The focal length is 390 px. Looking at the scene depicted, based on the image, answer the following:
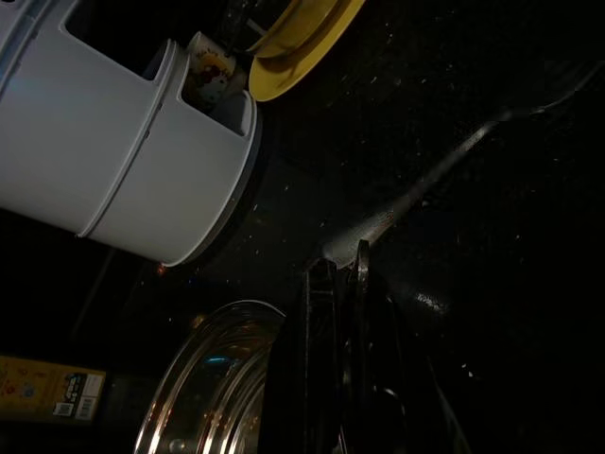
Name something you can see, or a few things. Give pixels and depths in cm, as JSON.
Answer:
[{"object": "long metal utensil", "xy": [425, 184], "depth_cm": 21.2}]

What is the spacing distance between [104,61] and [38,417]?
1.388 feet

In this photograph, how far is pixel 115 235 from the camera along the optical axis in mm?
402

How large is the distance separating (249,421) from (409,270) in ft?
0.391

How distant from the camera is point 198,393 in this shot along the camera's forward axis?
224mm

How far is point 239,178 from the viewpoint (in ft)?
1.304

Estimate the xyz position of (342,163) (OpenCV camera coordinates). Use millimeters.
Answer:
(29, -44, 284)

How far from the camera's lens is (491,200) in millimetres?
178

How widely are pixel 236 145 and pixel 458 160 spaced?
9.95 inches

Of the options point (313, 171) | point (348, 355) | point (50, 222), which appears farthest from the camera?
point (50, 222)

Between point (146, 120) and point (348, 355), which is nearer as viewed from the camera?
point (348, 355)

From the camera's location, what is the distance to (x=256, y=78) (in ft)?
1.534

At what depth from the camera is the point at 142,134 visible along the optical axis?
1.143ft

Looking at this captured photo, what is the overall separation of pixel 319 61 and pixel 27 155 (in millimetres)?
266

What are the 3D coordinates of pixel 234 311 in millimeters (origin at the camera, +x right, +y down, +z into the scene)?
(-37, 49, 210)

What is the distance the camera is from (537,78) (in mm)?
182

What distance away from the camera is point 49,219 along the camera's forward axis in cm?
38.2
